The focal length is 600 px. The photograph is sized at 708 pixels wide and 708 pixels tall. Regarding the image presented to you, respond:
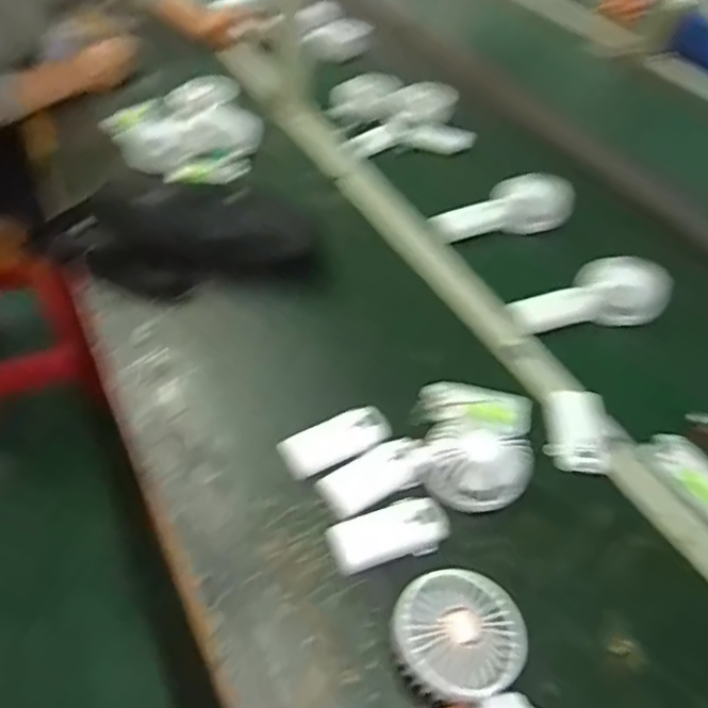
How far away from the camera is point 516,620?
1.429 feet

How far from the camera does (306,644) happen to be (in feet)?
1.482

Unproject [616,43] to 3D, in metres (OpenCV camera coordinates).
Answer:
(0.612, -0.723, 1.473)

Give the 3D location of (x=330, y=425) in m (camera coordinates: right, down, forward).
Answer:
(-0.024, 0.071, 0.589)

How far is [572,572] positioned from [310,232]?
18.73 inches

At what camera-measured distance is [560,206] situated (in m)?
0.877

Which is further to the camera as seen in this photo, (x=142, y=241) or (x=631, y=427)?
(x=142, y=241)

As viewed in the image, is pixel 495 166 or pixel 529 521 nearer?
pixel 529 521

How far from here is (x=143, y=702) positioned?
1.026 meters

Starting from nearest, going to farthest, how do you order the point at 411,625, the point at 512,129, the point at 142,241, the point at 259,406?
the point at 411,625, the point at 259,406, the point at 142,241, the point at 512,129

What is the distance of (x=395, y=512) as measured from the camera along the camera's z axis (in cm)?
52.6

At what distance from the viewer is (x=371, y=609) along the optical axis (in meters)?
0.473

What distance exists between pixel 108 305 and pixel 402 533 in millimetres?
444

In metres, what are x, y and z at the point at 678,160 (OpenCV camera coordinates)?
(0.726, -0.431, 1.404)

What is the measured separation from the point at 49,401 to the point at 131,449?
3.281 ft

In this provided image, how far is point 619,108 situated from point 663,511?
121.2 centimetres

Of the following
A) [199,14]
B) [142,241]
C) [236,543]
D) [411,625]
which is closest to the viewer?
[411,625]

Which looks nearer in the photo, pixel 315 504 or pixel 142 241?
pixel 315 504

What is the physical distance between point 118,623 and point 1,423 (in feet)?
2.215

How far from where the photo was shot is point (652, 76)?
141.0 cm

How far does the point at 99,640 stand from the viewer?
42.59 inches

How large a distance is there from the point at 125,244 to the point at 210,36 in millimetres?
783

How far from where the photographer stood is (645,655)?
49.6 centimetres
